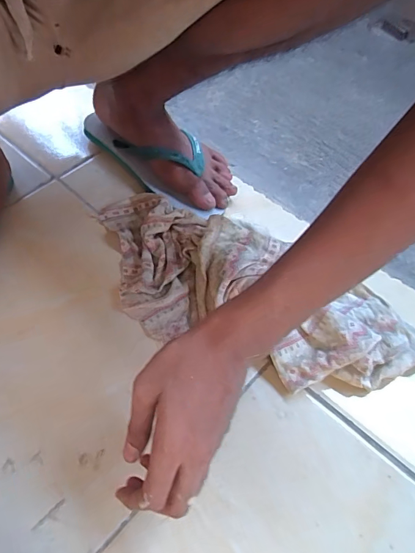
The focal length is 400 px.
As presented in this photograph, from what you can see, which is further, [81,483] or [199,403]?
[81,483]

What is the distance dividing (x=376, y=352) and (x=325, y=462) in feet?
0.403

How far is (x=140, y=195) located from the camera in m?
0.552

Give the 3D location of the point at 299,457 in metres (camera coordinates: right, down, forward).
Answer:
(0.090, 0.180, 0.408)

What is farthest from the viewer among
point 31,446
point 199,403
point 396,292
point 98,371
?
point 396,292

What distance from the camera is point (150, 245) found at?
0.518 m

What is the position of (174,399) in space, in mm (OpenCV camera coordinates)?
(-24, 87, 286)

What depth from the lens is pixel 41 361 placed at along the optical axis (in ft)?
1.425

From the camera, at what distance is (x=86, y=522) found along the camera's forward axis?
1.183 ft

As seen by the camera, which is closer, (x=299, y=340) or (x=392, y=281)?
(x=299, y=340)

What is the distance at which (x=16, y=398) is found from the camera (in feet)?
1.351

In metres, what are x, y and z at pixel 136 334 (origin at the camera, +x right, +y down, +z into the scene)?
(-0.082, 0.067, 0.462)

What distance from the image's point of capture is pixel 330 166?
0.646 meters

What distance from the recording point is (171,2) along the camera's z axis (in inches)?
13.17

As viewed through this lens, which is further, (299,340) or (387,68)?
(387,68)

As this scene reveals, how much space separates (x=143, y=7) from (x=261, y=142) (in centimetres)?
35.6

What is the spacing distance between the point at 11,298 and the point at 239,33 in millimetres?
380

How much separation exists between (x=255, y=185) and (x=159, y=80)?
20.1 cm

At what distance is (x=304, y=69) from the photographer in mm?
794

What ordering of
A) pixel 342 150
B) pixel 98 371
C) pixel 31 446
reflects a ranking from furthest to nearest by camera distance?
pixel 342 150 > pixel 98 371 > pixel 31 446

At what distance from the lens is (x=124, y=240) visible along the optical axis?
1.713 feet

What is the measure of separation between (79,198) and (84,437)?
12.86 inches

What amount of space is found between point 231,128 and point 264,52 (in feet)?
0.928
